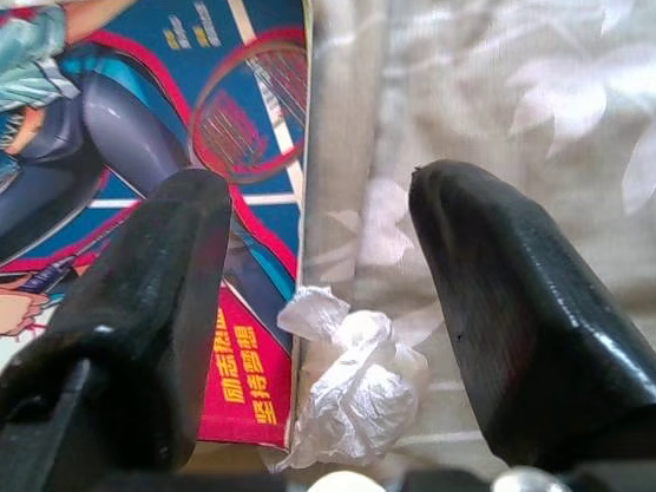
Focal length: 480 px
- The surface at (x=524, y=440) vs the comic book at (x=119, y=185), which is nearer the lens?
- the surface at (x=524, y=440)
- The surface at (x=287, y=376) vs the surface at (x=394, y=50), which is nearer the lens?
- the surface at (x=287, y=376)
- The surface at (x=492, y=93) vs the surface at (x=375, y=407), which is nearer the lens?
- the surface at (x=375, y=407)
